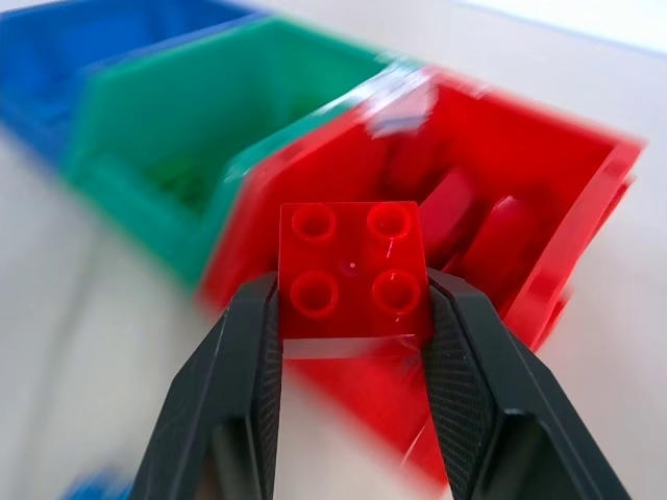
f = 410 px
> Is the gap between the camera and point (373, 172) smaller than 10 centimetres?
no
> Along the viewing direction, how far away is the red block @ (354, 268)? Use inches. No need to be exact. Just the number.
4
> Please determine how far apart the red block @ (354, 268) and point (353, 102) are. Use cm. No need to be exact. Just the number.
14
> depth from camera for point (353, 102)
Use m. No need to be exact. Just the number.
0.21
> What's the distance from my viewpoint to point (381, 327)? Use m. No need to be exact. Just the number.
0.08
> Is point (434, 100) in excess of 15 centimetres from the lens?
yes
